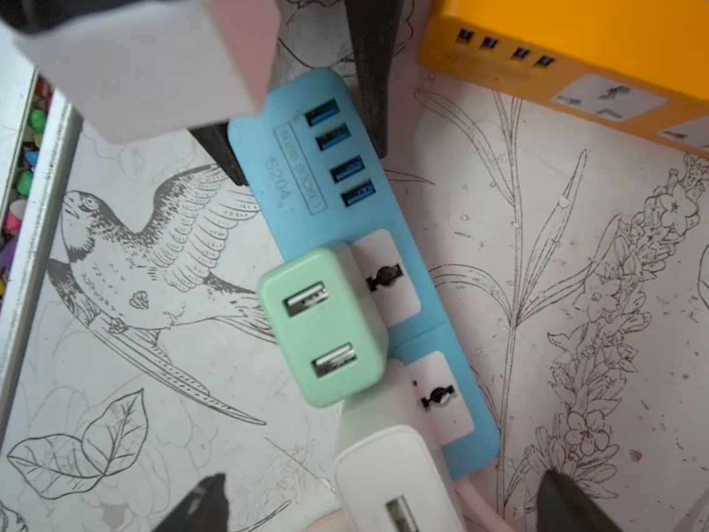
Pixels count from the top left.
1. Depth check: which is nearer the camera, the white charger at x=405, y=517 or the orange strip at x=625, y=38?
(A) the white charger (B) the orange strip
A
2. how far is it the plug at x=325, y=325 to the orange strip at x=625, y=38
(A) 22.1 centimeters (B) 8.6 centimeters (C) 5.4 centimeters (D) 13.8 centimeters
D
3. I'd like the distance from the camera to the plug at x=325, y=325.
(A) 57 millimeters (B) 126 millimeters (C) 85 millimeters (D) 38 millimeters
B
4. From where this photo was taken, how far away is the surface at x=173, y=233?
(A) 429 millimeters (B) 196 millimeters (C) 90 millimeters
B
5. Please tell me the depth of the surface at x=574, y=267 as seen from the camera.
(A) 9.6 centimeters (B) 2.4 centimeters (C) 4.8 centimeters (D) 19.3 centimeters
D
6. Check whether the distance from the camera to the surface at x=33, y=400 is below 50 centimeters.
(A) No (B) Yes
B
